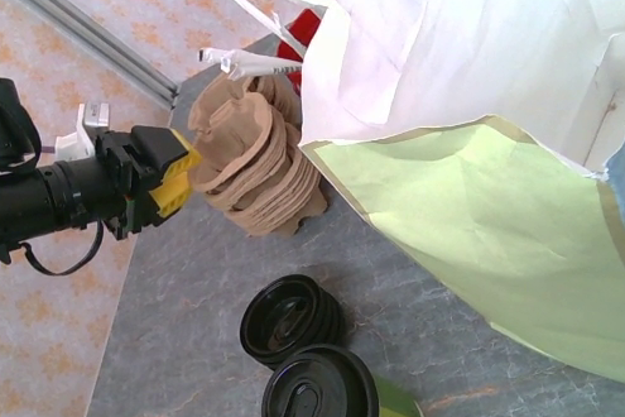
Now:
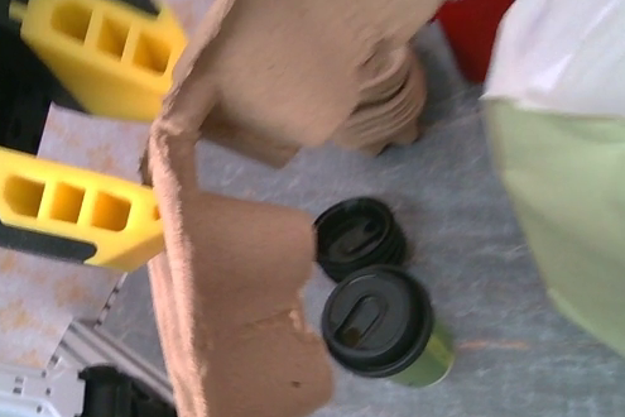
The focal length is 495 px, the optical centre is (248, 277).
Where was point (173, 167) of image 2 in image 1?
moved
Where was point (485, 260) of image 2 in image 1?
[426, 307]
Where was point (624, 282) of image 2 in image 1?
[541, 300]
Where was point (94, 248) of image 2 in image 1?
moved
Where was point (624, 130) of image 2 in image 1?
[447, 138]
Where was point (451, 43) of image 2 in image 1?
hidden
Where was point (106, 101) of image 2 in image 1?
moved
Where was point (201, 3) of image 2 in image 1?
hidden
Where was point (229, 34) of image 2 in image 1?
moved
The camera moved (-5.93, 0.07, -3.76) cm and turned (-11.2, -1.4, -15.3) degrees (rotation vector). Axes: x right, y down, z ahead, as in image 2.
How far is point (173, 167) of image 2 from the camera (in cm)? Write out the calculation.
Match in image 1: it moved, so can't triangulate
Depth by eye ≈ 12.0 cm
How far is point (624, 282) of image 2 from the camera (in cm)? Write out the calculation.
Match in image 1: (541, 300)
Lens distortion: small
Corrected for the turn = (541, 300) rotated by (11.2, 1.4, 15.3) degrees = (552, 283)
Shift in x = 552 - 624 = -72 px
Pixels from centre = 552 - 248 = 304 px
Depth = (focal length × move right - pixels from centre × move ahead) / shift = (495 × (-5.93) - 304 × (-3.76)) / (-72) = (-2935.35 - (-1143.04)) / (-72) = -1792.31 / (-72) = 24.9 cm
